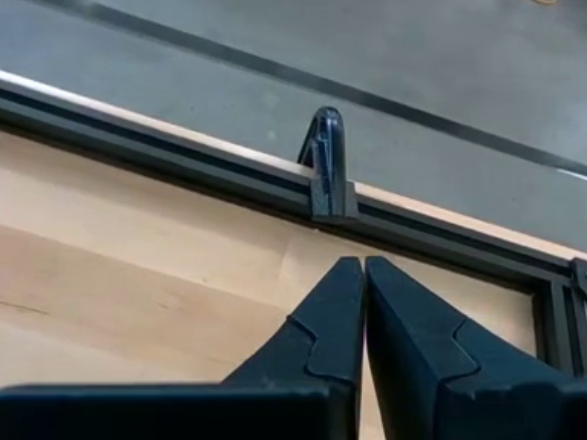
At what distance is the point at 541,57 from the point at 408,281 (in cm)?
232.8

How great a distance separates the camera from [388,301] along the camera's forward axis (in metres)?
0.083

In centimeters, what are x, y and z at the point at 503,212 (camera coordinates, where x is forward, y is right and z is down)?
(151.0, 65.4, -2.4)

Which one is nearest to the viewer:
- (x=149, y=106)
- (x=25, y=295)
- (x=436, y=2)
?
(x=25, y=295)

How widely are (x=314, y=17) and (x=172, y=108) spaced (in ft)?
2.417

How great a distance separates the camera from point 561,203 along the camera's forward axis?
62.30 inches

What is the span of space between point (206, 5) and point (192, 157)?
1699 mm

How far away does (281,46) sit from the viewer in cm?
174.6

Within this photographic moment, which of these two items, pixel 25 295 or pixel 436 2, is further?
pixel 436 2

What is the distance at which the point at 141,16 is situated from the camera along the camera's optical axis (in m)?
1.687

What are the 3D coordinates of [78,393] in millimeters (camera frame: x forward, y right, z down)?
(36, -15, 12)

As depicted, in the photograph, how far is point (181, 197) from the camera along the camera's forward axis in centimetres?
28.2

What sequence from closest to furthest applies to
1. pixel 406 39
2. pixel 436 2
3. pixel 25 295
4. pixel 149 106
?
pixel 25 295
pixel 149 106
pixel 406 39
pixel 436 2

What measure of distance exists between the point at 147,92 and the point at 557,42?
5.905ft

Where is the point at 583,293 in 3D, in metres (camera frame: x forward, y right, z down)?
(0.274, 0.165, 0.042)

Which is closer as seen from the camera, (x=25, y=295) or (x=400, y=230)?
(x=25, y=295)

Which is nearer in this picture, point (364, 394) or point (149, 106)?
point (364, 394)

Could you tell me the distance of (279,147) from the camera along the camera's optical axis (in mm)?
1478

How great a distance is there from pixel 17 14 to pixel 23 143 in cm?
160.1

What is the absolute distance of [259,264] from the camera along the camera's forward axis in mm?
268

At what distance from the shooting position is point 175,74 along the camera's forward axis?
1.566 metres

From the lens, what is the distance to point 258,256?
27.1 centimetres

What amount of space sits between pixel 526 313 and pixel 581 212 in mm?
1534
